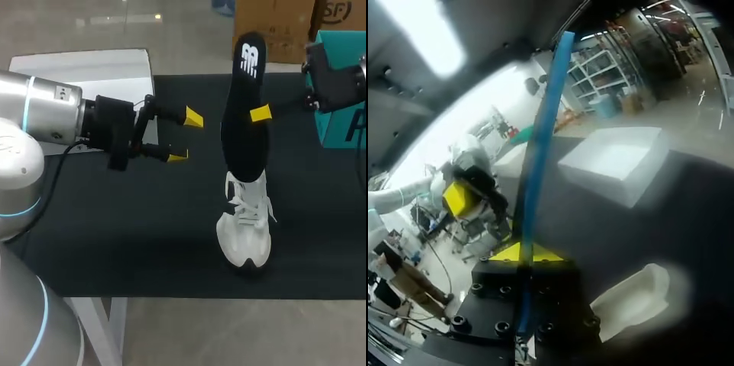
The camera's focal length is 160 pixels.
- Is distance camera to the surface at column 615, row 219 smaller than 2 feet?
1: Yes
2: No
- 1: Yes
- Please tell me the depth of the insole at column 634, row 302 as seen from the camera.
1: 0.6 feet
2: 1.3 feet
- 1: 0.6 feet
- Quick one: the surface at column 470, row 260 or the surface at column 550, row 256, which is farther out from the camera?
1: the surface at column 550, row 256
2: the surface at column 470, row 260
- 2: the surface at column 470, row 260
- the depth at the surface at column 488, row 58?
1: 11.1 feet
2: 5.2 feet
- 1: 11.1 feet
